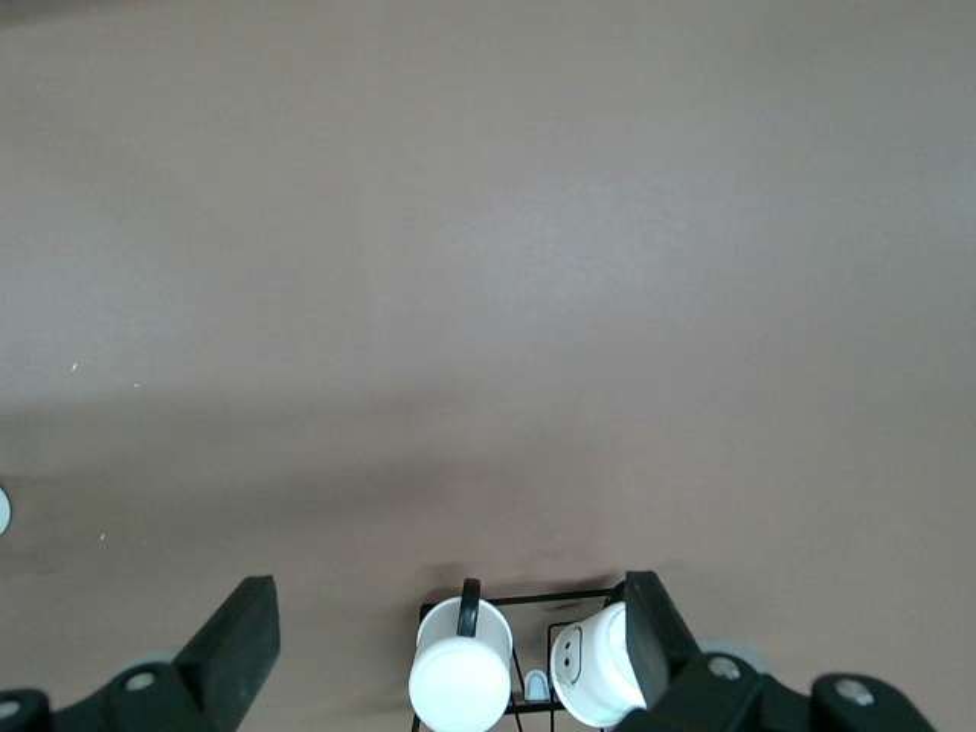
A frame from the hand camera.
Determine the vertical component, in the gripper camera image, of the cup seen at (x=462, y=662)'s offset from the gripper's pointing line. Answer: down 213 millimeters
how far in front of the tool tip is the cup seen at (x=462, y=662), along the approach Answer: about 289 millimeters
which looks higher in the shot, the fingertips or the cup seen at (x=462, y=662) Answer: the fingertips
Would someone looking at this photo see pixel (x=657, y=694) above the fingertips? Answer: no
